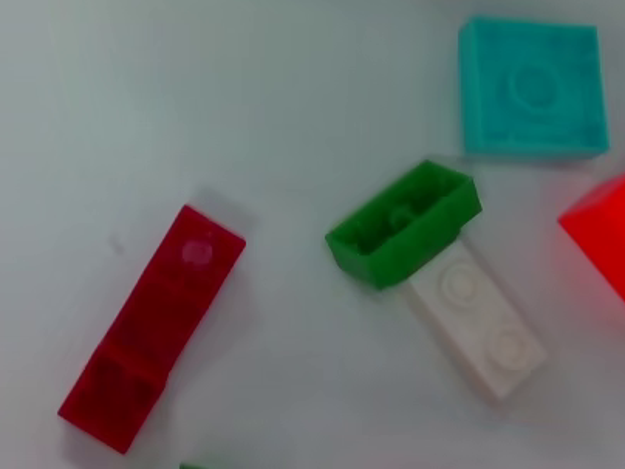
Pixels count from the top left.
If this picture were rotated 180 degrees, would the dark red bar end up to the left or right of the white block at pixel (477, 321)?
[a] left
[b] right
b
Suppose the dark red bar and a cup placed at the exact middle of the image trade positions. Which way does the cup travel, left or right?
[a] left
[b] right
a
If the robot clears objects from right to left in the image, which does it pick first, the teal block at pixel (528, 87) or the green block at pixel (404, 222)?
[a] the teal block
[b] the green block
a
A gripper sweeps horizontally across the image from the right edge to the left edge. Which does it pass first, the teal block at pixel (528, 87) or the green block at pixel (404, 222)?
[a] the teal block
[b] the green block
a
